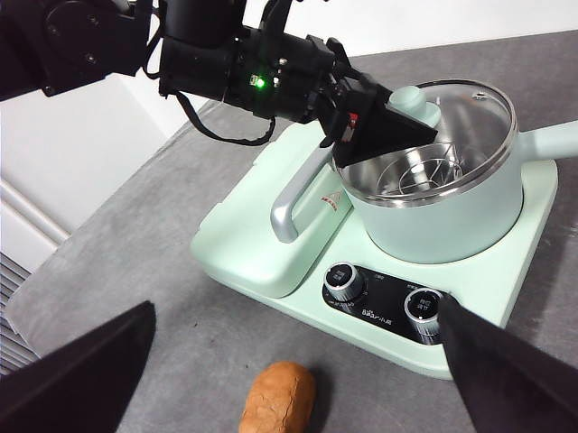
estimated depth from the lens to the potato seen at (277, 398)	363mm
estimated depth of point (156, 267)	660mm
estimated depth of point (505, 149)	312mm
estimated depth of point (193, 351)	504mm
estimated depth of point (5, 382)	78mm
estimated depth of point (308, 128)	572mm
